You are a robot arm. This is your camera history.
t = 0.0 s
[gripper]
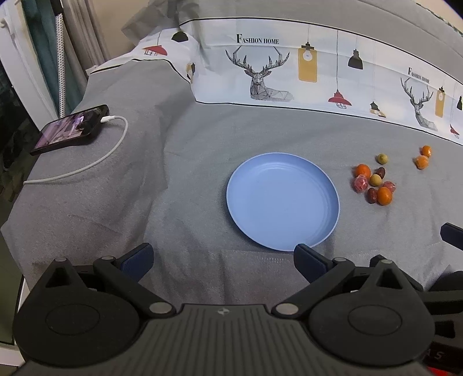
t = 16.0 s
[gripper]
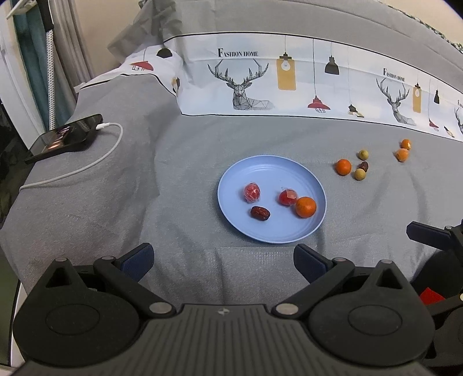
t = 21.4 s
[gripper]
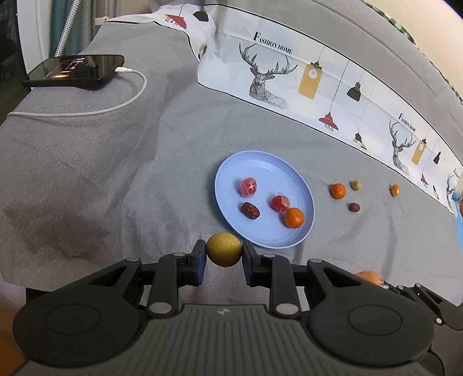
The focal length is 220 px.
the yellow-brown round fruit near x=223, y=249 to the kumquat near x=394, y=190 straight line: 67 centimeters
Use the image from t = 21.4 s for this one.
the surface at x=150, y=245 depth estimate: 29 centimeters
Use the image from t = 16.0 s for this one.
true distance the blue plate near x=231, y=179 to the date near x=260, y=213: 9 centimeters
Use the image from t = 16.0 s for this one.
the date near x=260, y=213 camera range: 35 centimeters
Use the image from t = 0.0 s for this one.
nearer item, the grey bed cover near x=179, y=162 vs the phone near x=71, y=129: the phone
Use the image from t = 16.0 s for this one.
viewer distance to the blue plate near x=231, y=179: 41 centimeters
